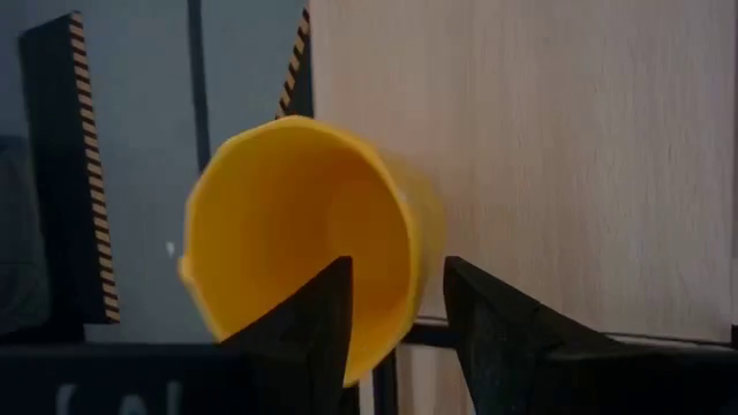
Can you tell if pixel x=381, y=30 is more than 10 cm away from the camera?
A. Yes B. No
A

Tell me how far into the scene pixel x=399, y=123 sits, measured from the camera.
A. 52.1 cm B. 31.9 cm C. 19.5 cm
C

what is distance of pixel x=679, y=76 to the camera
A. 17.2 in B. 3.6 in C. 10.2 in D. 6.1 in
D

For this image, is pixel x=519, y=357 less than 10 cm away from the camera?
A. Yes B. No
A

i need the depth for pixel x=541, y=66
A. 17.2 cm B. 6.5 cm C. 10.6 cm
A

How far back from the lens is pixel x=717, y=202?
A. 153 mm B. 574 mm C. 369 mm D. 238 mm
A

